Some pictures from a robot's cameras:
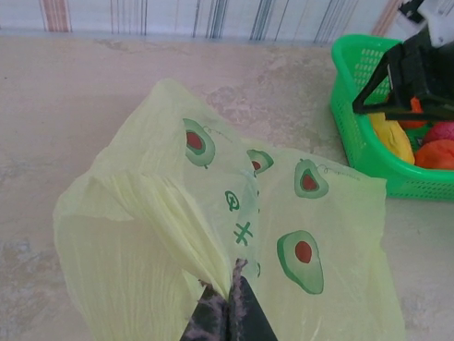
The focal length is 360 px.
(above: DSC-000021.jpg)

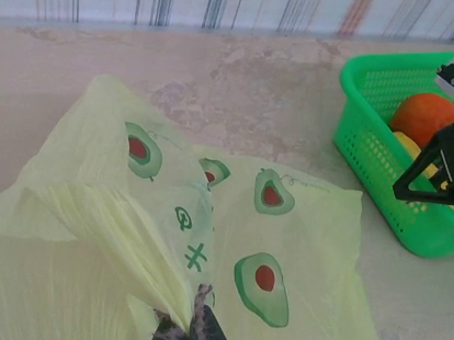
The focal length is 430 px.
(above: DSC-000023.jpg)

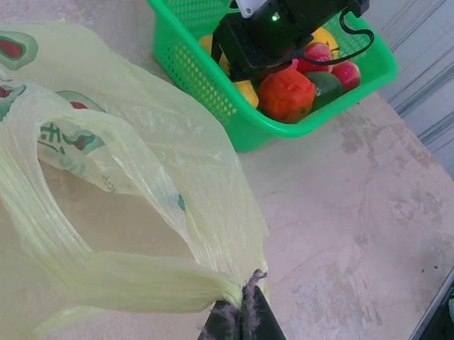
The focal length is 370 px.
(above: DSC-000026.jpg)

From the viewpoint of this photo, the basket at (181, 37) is 384 mm away.
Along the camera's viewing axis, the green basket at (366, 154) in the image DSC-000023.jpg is 502 mm out.
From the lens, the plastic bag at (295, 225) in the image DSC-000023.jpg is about 400 mm away.
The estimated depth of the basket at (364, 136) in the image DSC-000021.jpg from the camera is 420 mm.
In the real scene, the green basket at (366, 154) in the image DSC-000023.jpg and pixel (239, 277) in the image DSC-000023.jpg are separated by 237 mm, point to point.
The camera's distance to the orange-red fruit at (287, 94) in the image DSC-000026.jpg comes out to 467 mm.
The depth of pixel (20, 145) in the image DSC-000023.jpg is 425 mm.
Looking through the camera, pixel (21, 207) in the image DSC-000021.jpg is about 370 mm away.
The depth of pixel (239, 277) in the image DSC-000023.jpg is 349 mm.
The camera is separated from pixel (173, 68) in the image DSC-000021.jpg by 557 mm.
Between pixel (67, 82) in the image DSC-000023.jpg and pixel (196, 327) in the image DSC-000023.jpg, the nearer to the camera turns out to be pixel (196, 327) in the image DSC-000023.jpg.
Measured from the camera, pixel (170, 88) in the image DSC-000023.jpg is 548 mm away.
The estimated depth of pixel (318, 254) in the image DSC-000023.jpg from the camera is 388 mm.
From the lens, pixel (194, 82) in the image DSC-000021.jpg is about 546 mm away.
